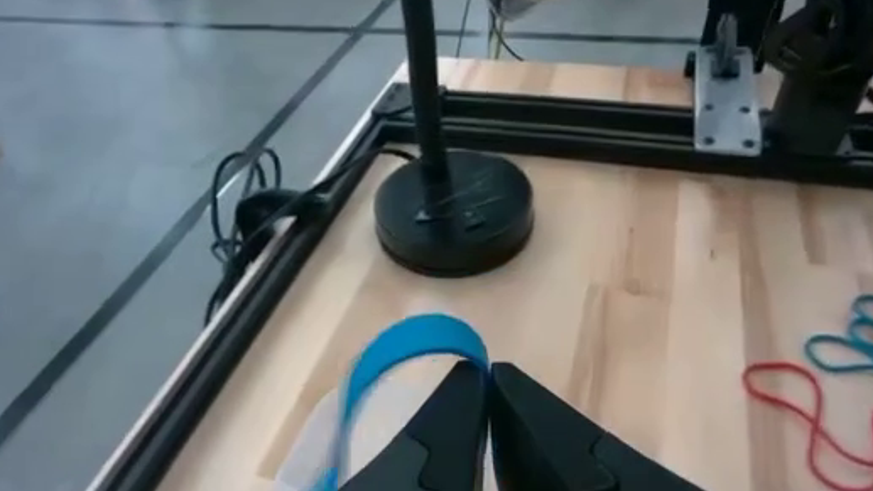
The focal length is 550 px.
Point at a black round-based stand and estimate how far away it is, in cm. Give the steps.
Location: (453, 233)
Endpoints: (375, 214), (532, 214)
Apparent span = 532 − 375 = 157 px
Physical span ≈ 12.0 cm
Distance from the camera = focal length × physical span / apparent span = 550 × 12.0 / 157 = 42.0 cm
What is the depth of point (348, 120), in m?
2.240
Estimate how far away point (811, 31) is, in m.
0.370
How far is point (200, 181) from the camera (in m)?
2.078
